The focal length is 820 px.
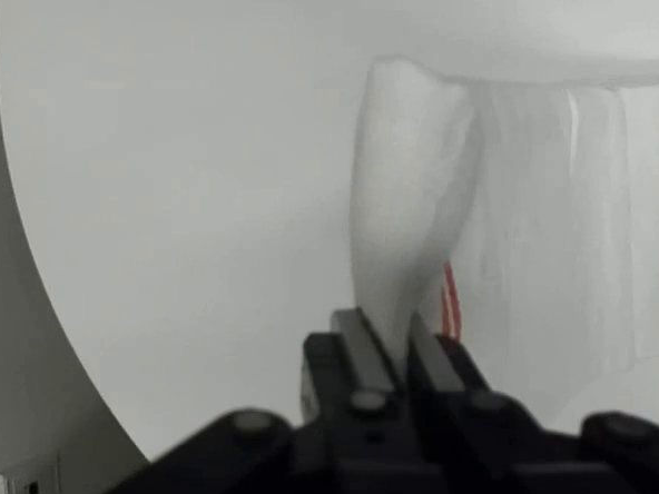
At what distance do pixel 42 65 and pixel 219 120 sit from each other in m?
0.177

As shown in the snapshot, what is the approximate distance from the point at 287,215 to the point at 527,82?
0.178 m

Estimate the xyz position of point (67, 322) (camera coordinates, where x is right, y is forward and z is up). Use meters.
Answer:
(-0.214, 0.644, -0.061)

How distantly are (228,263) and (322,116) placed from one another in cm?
12.5

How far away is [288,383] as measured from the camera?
1.899 feet

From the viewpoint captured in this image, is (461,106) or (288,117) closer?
(461,106)

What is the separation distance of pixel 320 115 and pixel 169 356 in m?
0.213

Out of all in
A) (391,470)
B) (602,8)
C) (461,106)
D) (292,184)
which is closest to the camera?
(391,470)

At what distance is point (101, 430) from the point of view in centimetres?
115.3

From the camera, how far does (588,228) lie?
0.497 metres

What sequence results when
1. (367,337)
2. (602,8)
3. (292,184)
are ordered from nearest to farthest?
(367,337)
(602,8)
(292,184)

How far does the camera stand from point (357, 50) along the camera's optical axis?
1.863 ft

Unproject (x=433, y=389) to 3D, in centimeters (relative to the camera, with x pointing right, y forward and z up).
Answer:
(1.7, 14.0, -2.4)

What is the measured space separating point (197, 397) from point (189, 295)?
0.254 ft

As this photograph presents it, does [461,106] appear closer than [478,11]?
Yes

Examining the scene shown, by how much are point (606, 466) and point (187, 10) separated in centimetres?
56.3

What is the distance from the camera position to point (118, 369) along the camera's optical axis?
627mm

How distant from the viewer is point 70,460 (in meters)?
1.088

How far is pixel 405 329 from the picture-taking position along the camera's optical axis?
0.162m

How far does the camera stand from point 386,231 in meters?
0.183

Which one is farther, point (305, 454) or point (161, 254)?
point (161, 254)

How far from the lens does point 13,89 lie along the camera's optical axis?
67.0cm

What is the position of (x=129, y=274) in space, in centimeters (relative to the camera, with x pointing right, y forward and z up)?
(-15.7, 62.7, -2.1)
